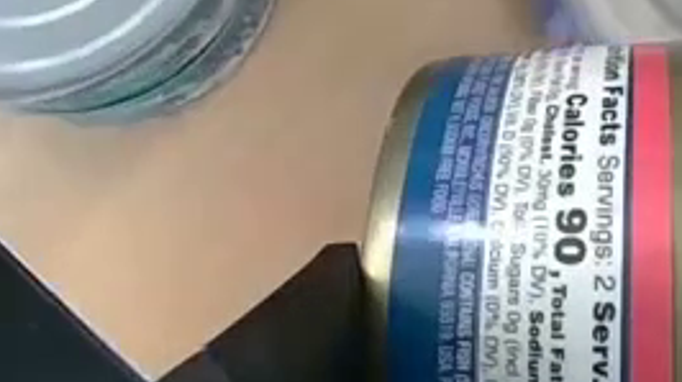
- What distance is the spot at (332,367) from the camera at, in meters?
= 0.078
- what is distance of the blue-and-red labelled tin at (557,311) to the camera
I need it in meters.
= 0.084
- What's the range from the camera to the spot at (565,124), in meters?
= 0.091
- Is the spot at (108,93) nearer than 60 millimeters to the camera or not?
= no
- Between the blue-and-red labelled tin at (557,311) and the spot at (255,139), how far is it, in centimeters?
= 13.0
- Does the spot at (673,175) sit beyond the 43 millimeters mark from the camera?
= yes
